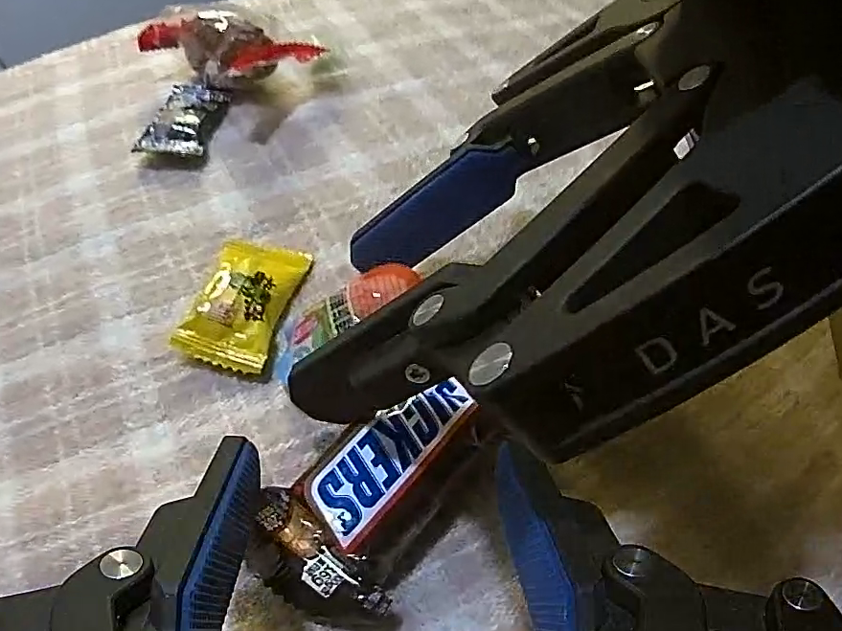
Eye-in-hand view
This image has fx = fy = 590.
**From the camera's point of view, which is nearer: the bench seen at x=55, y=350 or the chocolate bar?**
chocolate bar

**Would you mind estimating how wide the yellow packet seen at x=243, y=307 is, in m?**
0.025

**Depth estimate for the black packet seen at x=183, y=123, please. Use m.**
0.216

